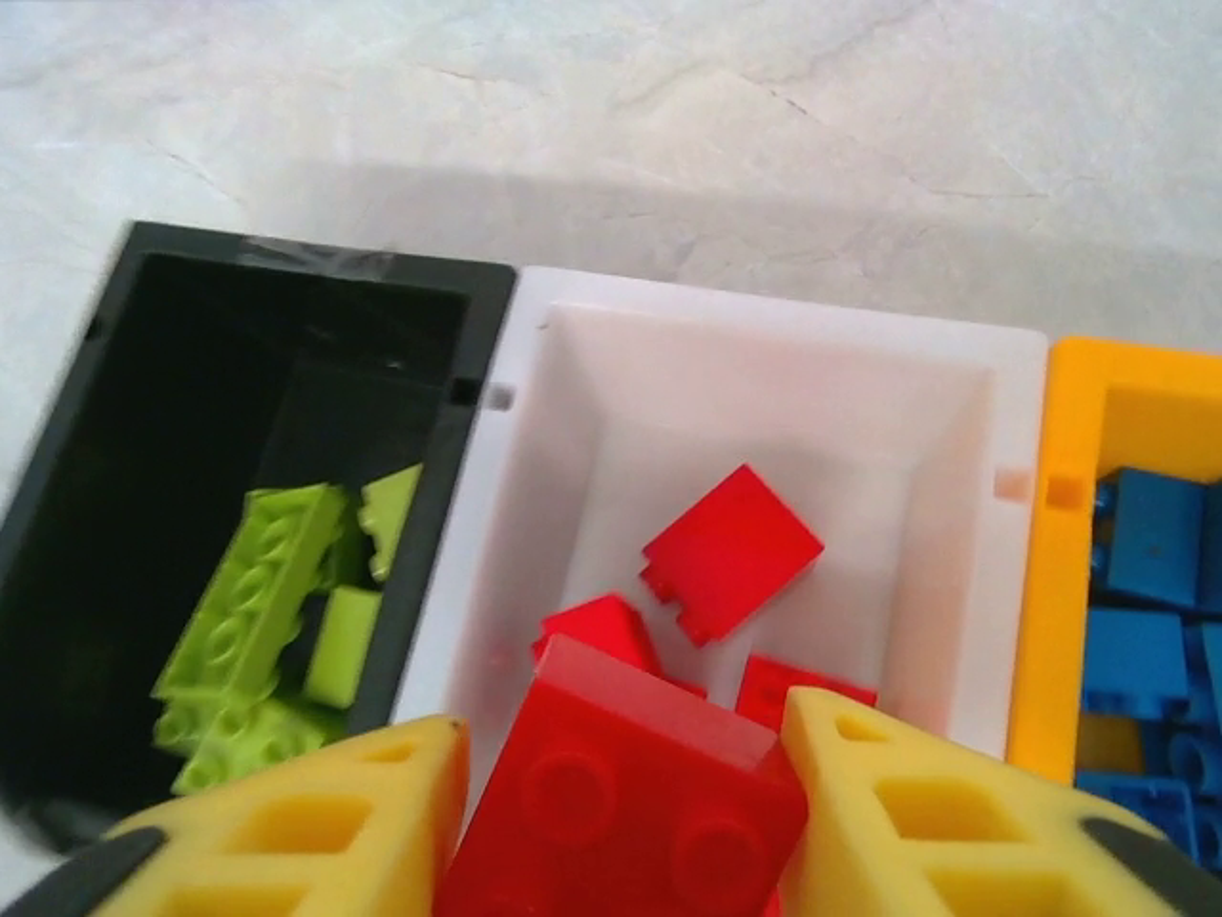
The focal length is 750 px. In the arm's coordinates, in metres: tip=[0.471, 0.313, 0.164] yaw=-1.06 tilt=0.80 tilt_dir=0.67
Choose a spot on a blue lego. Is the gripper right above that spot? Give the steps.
Blue lego: pixel (1148, 514)
Going straight down, the gripper lands at: (614, 744)
Offset right in the image ≈ 0.119 m
Offset up in the image ≈ 0.050 m
Image right, in the arm's axes = (cos(yaw), sin(yaw)) = (cos(-1.06), sin(-1.06)) = (0.489, -0.872)
Image up, in the arm's axes = (-sin(yaw), cos(yaw)) = (0.872, 0.489)
Move = offset right × image right + offset up × image up = 0.119 × (0.489, -0.872) + 0.050 × (0.872, 0.489) = (0.102, -0.079) m
Target = tip + move = (0.471, 0.313) + (0.102, -0.079) = (0.573, 0.234) m
Distance to move = √(0.102² + (-0.079)²) = 0.129 m
Lined up (within 0.02 m)? 0.129 ≥ 0.02, so no
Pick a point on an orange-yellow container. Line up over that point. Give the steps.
Orange-yellow container: pixel (1135, 405)
Going straight down, the gripper lands at: (614, 744)
Offset right in the image ≈ 0.104 m
Offset up in the image ≈ 0.067 m
Image right, in the arm's axes = (cos(yaw), sin(yaw)) = (cos(-1.06), sin(-1.06)) = (0.489, -0.872)
Image up, in the arm's axes = (-sin(yaw), cos(yaw)) = (0.872, 0.489)
Move = offset right × image right + offset up × image up = 0.104 × (0.489, -0.872) + 0.067 × (0.872, 0.489) = (0.109, -0.058) m
Target = tip + move = (0.471, 0.313) + (0.109, -0.058) = (0.580, 0.255) m
Distance to move = √(0.109² + (-0.058)²) = 0.123 m
Lined up before moving (within 0.02 m)? 0.123 ≥ 0.02, so no
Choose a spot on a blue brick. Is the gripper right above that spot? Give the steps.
Blue brick: pixel (1159, 801)
Going straight down, the gripper lands at: (614, 744)
Offset right in the image ≈ 0.112 m
Offset up in the image ≈ -0.017 m
Image right, in the arm's axes = (cos(yaw), sin(yaw)) = (cos(-1.06), sin(-1.06)) = (0.489, -0.872)
Image up, in the arm's axes = (-sin(yaw), cos(yaw)) = (0.872, 0.489)
Move = offset right × image right + offset up × image up = 0.112 × (0.489, -0.872) + (-0.017) × (0.872, 0.489) = (0.040, -0.106) m
Target = tip + move = (0.471, 0.313) + (0.040, -0.106) = (0.511, 0.207) m
Distance to move = √(0.040² + (-0.106)²) = 0.113 m
Lined up (within 0.02 m)? 0.113 ≥ 0.02, so no
